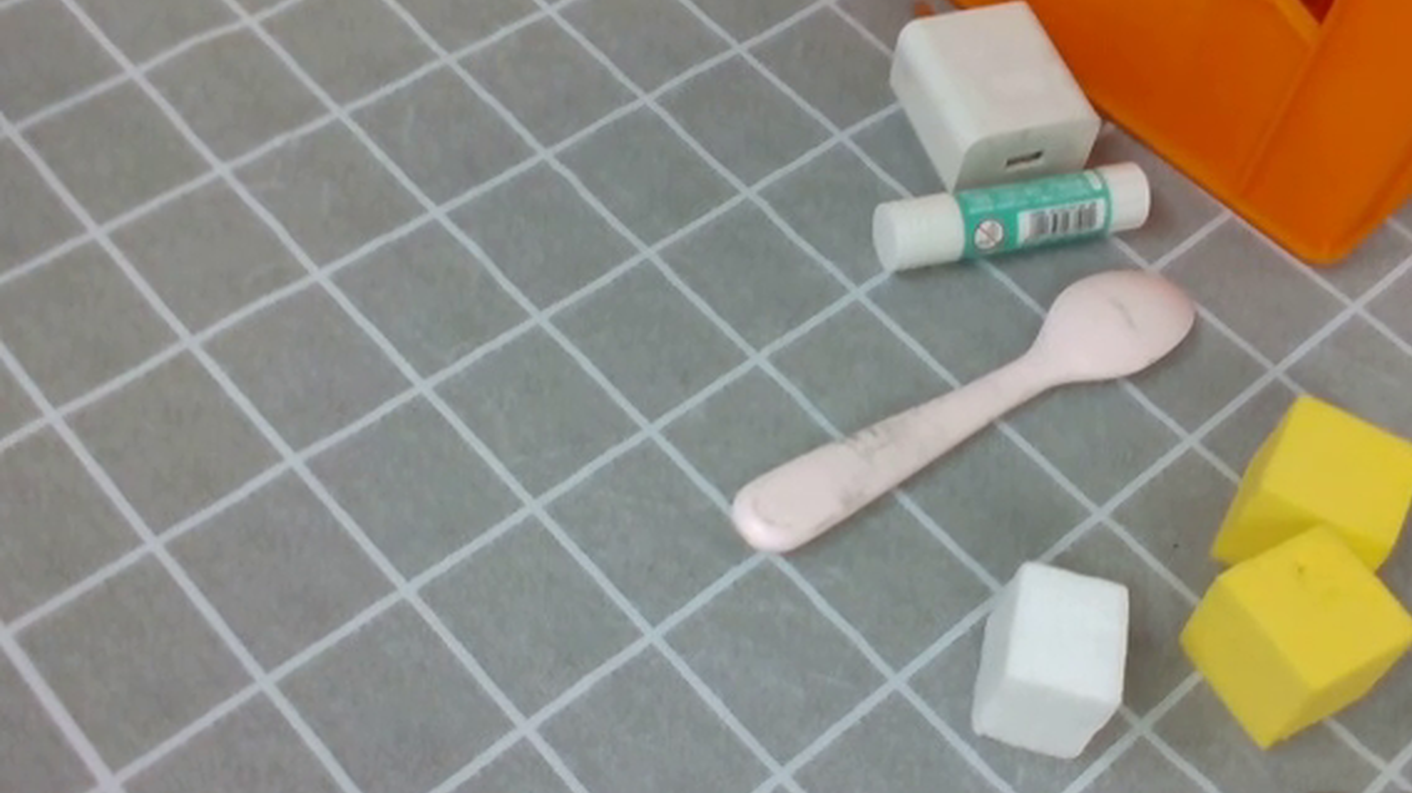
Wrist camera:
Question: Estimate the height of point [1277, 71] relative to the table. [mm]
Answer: 52 mm

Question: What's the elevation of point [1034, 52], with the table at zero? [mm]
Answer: 30 mm

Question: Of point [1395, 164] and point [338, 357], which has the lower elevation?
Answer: Point [338, 357]

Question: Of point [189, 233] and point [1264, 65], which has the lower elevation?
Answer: Point [189, 233]

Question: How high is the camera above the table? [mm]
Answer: 348 mm

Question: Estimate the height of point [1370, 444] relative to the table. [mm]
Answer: 37 mm

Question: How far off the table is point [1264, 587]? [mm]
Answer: 37 mm

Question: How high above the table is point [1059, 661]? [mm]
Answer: 38 mm

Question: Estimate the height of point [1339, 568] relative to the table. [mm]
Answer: 38 mm

